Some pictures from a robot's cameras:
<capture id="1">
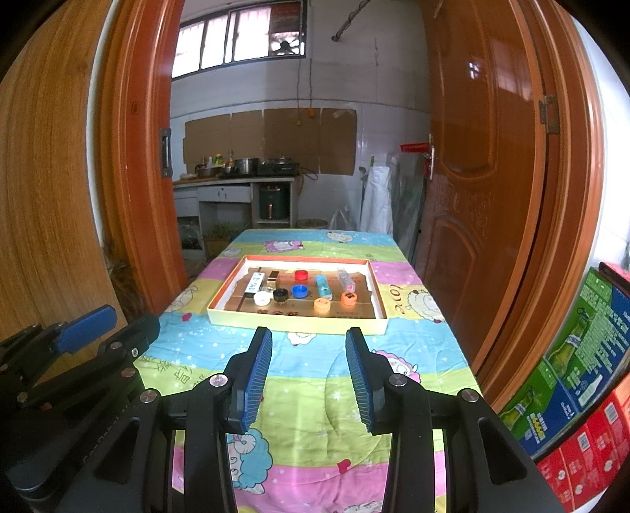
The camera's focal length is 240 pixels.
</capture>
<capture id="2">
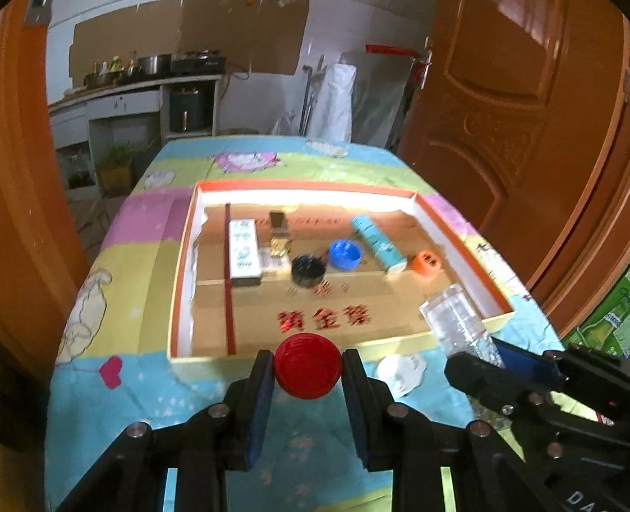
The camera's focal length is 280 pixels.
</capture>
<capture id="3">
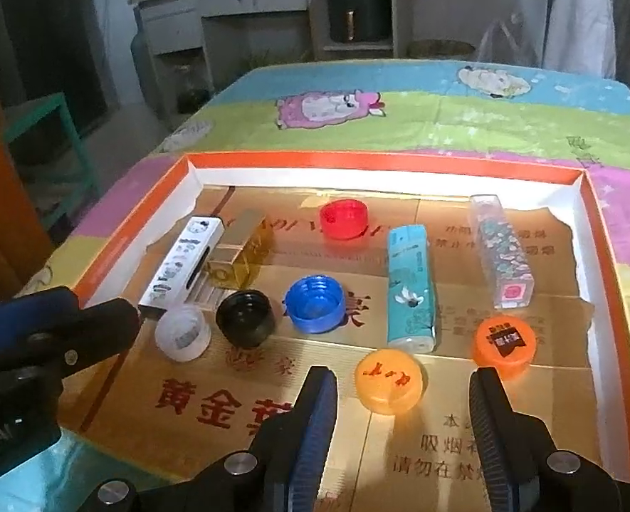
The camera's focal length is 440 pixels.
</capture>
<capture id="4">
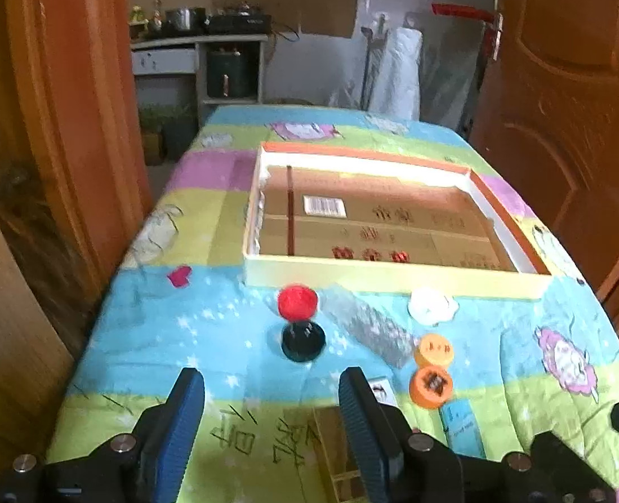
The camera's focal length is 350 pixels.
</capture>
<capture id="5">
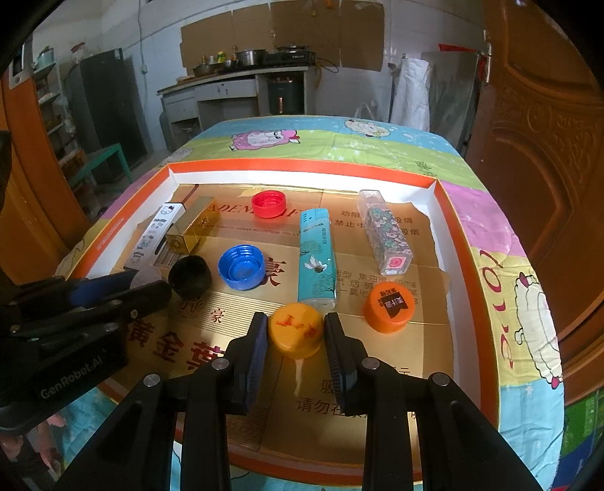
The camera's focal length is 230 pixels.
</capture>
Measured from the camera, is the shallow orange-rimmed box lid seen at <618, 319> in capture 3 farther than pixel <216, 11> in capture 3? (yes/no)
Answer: no
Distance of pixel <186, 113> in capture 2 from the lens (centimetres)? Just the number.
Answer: 138.5
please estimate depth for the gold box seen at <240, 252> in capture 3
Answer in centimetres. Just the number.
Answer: 25.1
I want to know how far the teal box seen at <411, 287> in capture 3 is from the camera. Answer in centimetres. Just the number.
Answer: 21.5
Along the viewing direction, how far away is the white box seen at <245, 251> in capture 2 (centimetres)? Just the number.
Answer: 24.0
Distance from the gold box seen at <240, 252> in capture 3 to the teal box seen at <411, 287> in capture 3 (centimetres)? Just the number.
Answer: 9.9
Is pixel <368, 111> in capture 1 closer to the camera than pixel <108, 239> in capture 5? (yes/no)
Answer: no
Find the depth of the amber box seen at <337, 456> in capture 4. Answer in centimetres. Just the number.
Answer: 16.4
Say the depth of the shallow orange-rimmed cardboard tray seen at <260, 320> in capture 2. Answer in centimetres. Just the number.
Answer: 20.5
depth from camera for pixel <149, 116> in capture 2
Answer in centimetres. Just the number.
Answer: 143.1
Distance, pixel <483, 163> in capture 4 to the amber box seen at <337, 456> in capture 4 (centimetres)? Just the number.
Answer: 61.1
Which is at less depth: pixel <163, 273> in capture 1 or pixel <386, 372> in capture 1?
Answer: pixel <386, 372> in capture 1
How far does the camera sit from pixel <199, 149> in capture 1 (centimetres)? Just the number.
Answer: 215.3
